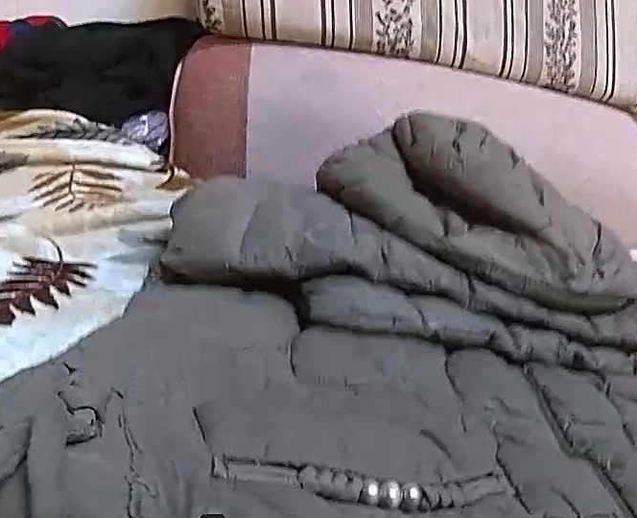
Question: Please tell me whether point (607, 196) or point (242, 393) is farther from the camera.
Answer: Point (607, 196).

Question: Can you tell if point (223, 79) is more than 10 inches away from the camera? Write 1 for yes and 0 for no.
Answer: 1

Question: Is it more than 20 inches from the camera to point (163, 97)? Write 1 for yes and 0 for no.
Answer: 1

Question: I'd like the distance from the camera to point (537, 362).
Answer: 15 inches.

Question: Between point (619, 289) and point (458, 67), which is further from where the shot was taken?
Answer: Point (458, 67).

